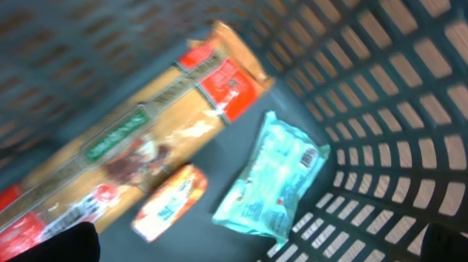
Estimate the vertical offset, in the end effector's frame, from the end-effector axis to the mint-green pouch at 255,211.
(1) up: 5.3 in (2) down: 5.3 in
(2)
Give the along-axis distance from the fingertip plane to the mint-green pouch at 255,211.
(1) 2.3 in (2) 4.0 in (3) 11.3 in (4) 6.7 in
(4)
